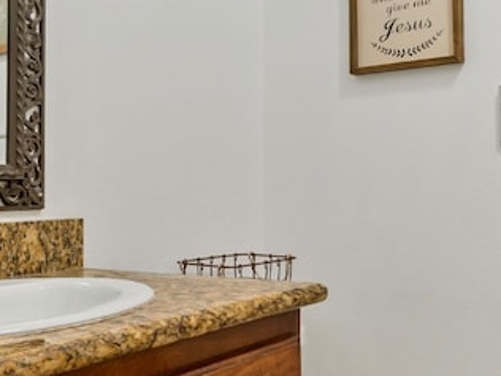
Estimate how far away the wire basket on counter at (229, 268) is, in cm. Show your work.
Edge pixels: (178, 261), (293, 269)
Physical size ≈ 28.9 cm
Size in the image = sqrt((293 - 178)^2 + (269 - 261)^2) = 115 px
Focal length ≈ 760 px
Distance from the camera = focal length * physical size / size in the image = 760 * 28.9 / 115 = 191.0 cm
